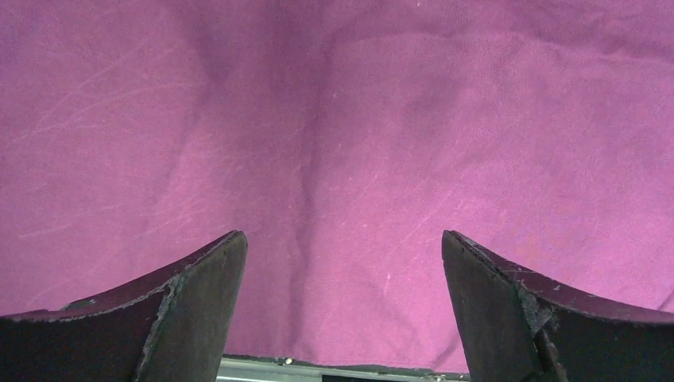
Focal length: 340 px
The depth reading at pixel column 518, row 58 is 0.190 m.
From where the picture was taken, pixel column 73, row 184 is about 0.218 m away.
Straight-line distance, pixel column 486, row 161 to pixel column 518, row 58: 0.063 m.
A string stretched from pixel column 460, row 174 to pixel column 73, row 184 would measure 0.250 m.
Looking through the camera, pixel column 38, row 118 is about 0.197 m away.
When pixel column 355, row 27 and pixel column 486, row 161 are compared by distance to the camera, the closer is pixel column 355, row 27.
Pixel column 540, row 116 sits 0.207 m from the camera.
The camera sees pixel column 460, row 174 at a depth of 0.225 m.
